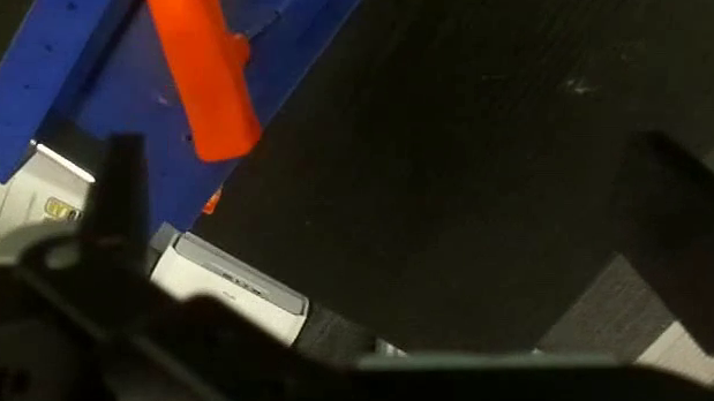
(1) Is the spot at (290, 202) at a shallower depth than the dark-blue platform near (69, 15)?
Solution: no
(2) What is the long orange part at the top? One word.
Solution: Handle
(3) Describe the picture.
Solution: A tilted, dim view past dark gripper parts shows a blue structure with an orange piece over it and whitish boxy objects beside a dark surface.
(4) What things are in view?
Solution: Blue structure, orange handle-like part, whitish boxy objects, dark surface, gripper parts
